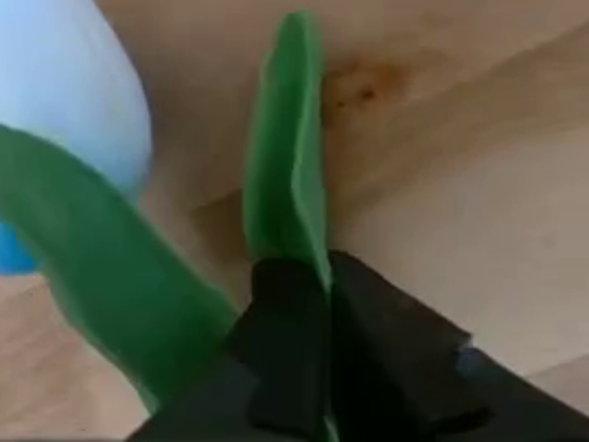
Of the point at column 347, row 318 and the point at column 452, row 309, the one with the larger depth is the point at column 452, row 309.
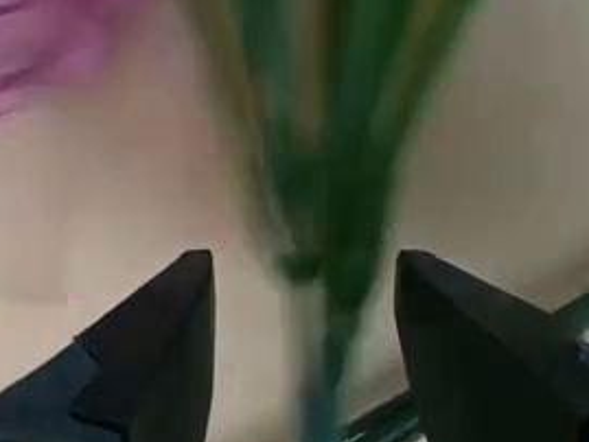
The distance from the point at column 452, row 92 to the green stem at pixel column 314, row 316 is 4 cm.
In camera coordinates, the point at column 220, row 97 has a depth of 11 cm.
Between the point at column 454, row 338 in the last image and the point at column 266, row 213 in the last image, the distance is 4 cm.
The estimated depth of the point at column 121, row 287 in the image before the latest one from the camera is 9 cm.
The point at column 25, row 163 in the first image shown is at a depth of 9 cm.
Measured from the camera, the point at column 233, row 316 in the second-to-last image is 10 cm away.
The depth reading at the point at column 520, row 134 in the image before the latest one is 9 cm.
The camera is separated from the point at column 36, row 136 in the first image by 9 cm.
